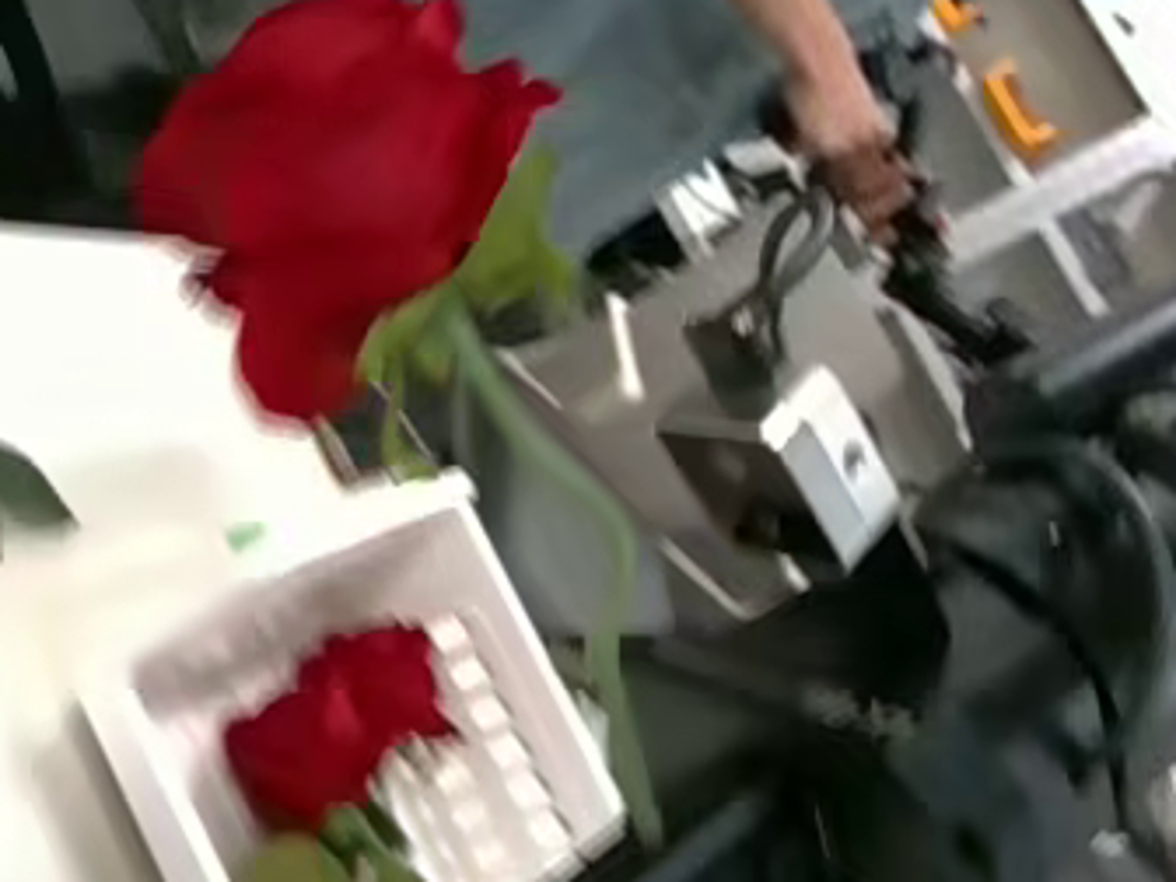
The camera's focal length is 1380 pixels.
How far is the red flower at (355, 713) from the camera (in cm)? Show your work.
True size ≈ 12.2 cm
Edges: (247, 799), (431, 653)
Size in the image = √((431 − 247)² + (799 − 653)²) = 235 px
Distance from the camera = focal length × true size ÷ size in the image = 1380 × 12.2 ÷ 235 = 71.6 cm
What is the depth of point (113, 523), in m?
0.714
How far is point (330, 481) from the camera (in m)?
0.933
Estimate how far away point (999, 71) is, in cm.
398.6
